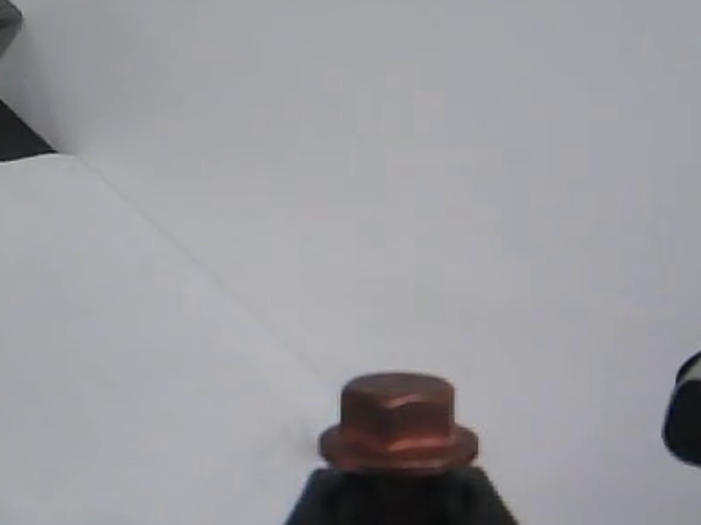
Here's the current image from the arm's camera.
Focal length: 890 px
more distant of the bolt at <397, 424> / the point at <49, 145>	the point at <49, 145>
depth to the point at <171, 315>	609 mm
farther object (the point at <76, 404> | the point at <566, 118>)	the point at <566, 118>
